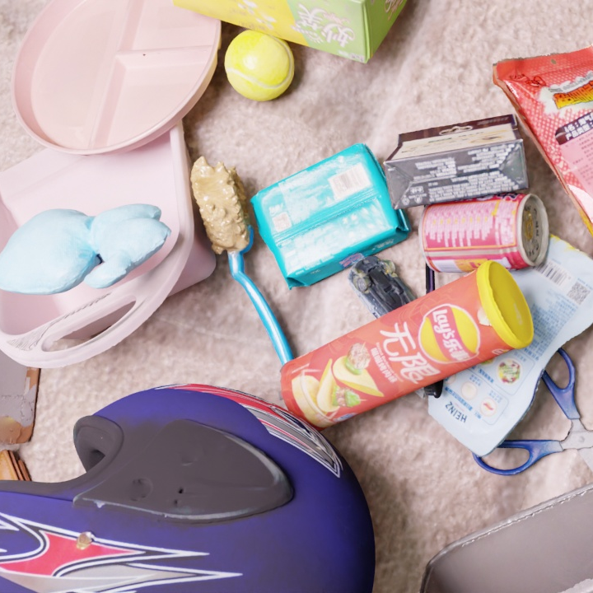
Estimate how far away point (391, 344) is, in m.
0.583
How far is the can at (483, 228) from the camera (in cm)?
64.4
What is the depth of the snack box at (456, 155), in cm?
65.8
